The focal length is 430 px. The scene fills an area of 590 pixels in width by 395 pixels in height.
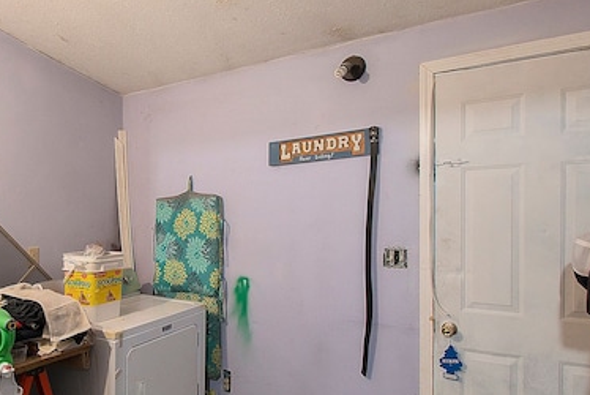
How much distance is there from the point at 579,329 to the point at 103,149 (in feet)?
9.07

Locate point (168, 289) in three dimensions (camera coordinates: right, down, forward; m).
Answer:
(-0.85, 0.62, 2.73)

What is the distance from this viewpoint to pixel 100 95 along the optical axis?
283cm

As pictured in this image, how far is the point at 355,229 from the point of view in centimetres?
236

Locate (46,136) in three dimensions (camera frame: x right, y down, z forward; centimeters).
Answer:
(-153, -38, 243)

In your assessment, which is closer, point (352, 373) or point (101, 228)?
point (352, 373)

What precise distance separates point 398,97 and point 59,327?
1947 mm

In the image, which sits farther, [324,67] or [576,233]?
[324,67]

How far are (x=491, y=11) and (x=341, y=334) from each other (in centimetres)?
168

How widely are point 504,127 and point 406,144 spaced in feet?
1.33

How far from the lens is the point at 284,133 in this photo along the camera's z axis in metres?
2.54

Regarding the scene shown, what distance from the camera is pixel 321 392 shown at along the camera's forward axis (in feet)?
7.87

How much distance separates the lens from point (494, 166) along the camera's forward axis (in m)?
2.13

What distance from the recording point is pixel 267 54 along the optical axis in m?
2.52

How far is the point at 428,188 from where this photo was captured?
222 cm

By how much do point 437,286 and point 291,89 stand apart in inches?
51.1

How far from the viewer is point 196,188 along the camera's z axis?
9.05ft

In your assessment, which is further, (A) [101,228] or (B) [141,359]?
(A) [101,228]

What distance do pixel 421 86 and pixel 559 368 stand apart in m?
1.37

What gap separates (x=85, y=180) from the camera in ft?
8.83

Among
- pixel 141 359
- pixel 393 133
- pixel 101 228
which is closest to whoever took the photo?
pixel 141 359

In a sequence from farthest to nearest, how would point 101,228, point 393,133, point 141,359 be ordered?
1. point 101,228
2. point 393,133
3. point 141,359

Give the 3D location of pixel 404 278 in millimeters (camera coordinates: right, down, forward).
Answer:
(521, 411, 2266)
